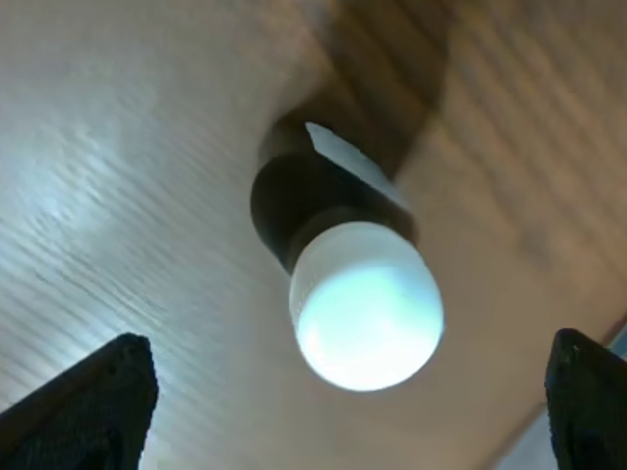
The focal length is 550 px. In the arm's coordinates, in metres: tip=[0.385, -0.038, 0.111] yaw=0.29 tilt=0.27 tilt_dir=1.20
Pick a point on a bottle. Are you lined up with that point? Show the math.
Bottle: pixel (330, 215)
Going straight down, the gripper lands at: (322, 322)
Offset right in the picture ≈ 0.006 m
Offset up in the picture ≈ 0.013 m
Picture right, in the arm's axes = (cos(yaw), sin(yaw)) = (cos(0.29), sin(0.29)) = (0.958, 0.286)
Picture up, in the arm's axes = (-sin(yaw), cos(yaw)) = (-0.286, 0.958)
Move = offset right × picture right + offset up × picture up = 0.006 × (0.958, 0.286) + 0.013 × (-0.286, 0.958) = (0.002, 0.014) m
New position = tip + move = (0.385, -0.038) + (0.002, 0.014) = (0.387, -0.024) m
Length of the move = √(0.002² + 0.014²) = 0.014 m
Lined up (within 0.02 m)? 0.014 < 0.02, so yes
